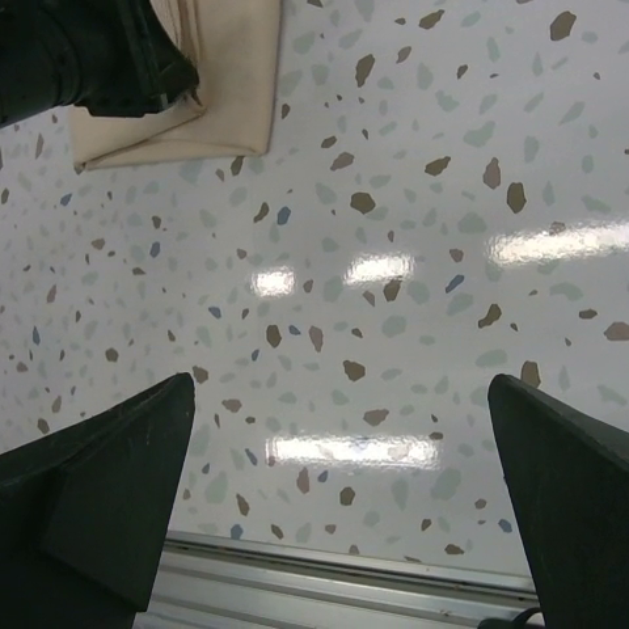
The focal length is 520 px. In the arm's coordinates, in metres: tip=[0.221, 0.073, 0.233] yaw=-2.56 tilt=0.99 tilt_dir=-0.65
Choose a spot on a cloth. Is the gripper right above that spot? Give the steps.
Cloth: at (223, 123)
Where the gripper would land: (495, 359)
Gap right in the picture ≈ -0.223 m
Gap up in the picture ≈ 0.198 m
Picture right, in the arm's axes = (cos(yaw), sin(yaw)) = (cos(-2.56), sin(-2.56)) = (-0.836, -0.549)
Picture up, in the arm's axes = (-sin(yaw), cos(yaw)) = (0.549, -0.836)
Move = gap right × picture right + gap up × picture up = -0.223 × (-0.836, -0.549) + 0.198 × (0.549, -0.836) = (0.295, -0.043) m
New position = tip + move = (0.221, 0.073) + (0.295, -0.043) = (0.516, 0.030) m
Length of the move = √(0.295² + (-0.043)²) = 0.298 m
Lined up (within 0.02 m)? 0.298 ≥ 0.02, so no
